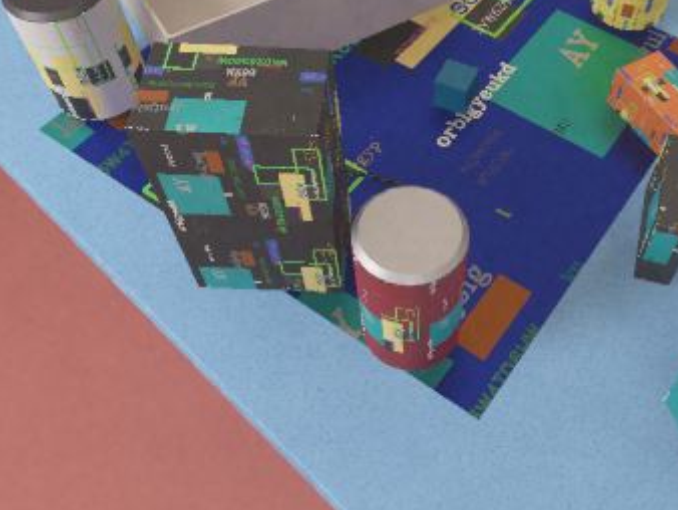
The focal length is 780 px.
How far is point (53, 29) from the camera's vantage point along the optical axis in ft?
1.88

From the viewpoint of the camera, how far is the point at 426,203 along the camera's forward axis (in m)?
0.44

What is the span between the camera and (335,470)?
0.49 metres

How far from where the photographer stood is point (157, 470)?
55.07 inches

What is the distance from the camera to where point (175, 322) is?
555 millimetres

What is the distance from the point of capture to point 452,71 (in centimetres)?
62.1

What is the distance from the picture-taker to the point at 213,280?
1.824 feet
